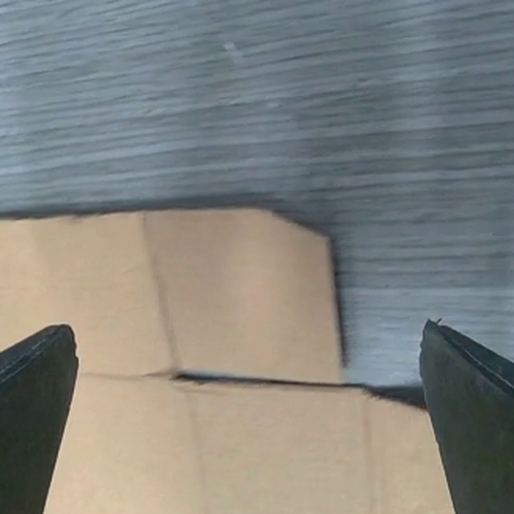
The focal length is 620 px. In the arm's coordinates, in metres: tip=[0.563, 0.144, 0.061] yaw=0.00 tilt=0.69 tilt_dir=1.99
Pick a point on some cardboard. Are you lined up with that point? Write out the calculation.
Cardboard: at (247, 499)
Spot straight below the gripper: (288, 287)
Offset right in the picture ≈ -0.016 m
Offset up in the picture ≈ -0.081 m
Picture right, in the arm's axes = (cos(yaw), sin(yaw)) = (cos(0.00), sin(0.00)) = (1.000, 0.000)
Picture up, in the arm's axes = (-sin(yaw), cos(yaw)) = (0.000, 1.000)
Move = offset right × picture right + offset up × picture up = -0.016 × (1.000, 0.000) + (-0.081) × (0.000, 1.000) = (-0.016, -0.081) m
Target = tip + move = (0.563, 0.144) + (-0.016, -0.081) = (0.547, 0.063) m
Distance to move = √((-0.016)² + (-0.081)²) = 0.083 m
Lined up (within 0.02 m)? 0.083 ≥ 0.02, so no
